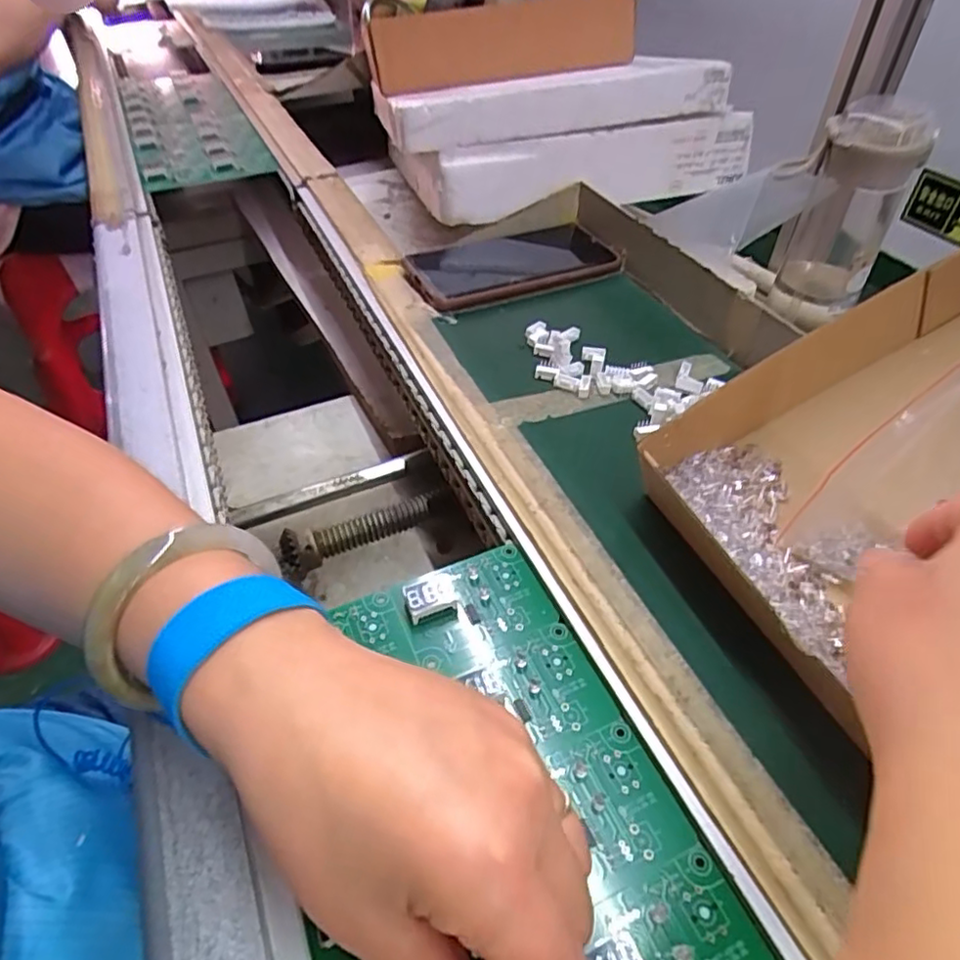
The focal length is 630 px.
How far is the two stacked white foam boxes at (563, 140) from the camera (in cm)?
53.3
